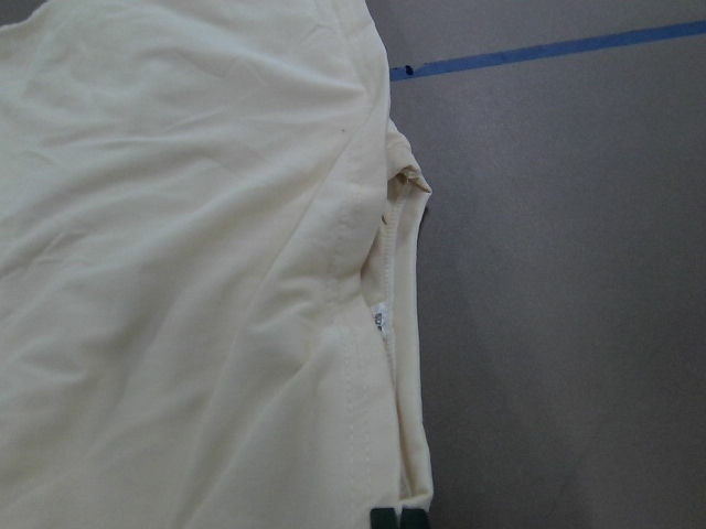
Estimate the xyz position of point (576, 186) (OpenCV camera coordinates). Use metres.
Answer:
(0.114, -0.039, 0.261)

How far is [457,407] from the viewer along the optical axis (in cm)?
22.1

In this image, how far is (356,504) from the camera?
19.9cm

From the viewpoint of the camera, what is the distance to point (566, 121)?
0.913ft

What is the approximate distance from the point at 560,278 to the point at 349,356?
10.7cm

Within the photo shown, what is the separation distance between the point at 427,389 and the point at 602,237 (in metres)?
0.114

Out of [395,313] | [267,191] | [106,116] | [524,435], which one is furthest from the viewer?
[106,116]

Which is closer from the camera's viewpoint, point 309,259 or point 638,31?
point 309,259

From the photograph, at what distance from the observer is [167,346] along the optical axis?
0.792 ft

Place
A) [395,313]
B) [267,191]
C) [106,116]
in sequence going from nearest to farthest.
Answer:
[395,313] → [267,191] → [106,116]

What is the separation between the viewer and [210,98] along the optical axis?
290 millimetres

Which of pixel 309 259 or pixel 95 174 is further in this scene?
pixel 95 174

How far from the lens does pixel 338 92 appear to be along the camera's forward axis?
0.285 metres

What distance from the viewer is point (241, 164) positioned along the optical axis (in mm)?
271

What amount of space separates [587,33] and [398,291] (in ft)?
0.658

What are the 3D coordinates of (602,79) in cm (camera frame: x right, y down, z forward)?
(14.0, -10.4, 28.8)

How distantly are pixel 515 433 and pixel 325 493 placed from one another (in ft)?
0.270

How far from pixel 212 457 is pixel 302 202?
12.8 centimetres

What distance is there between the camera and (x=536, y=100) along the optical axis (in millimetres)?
286

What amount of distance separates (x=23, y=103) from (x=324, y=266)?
224mm

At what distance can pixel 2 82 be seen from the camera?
32.4 cm

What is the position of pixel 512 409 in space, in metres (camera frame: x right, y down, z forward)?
(0.068, 0.063, 0.218)

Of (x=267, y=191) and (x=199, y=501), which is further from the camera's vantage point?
(x=267, y=191)
